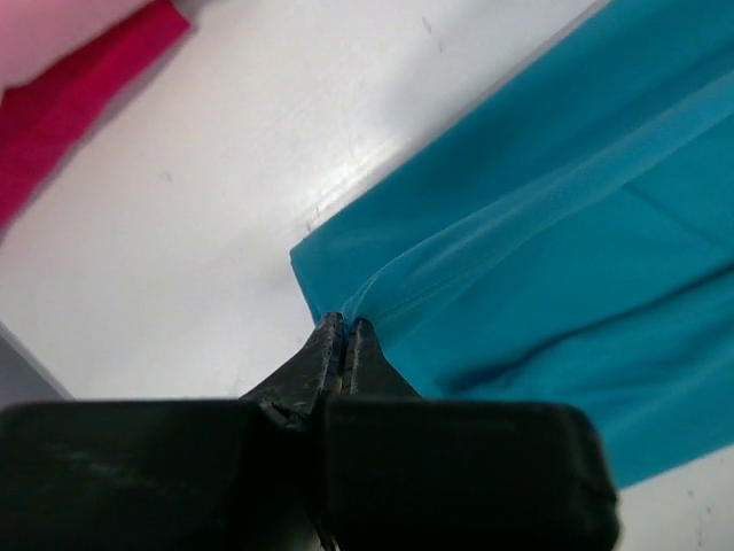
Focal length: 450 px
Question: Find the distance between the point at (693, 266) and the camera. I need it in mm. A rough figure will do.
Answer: 217 millimeters

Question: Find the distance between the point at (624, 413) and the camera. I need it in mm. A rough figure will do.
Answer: 237 millimeters

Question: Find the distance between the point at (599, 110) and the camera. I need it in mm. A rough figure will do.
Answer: 198 millimeters

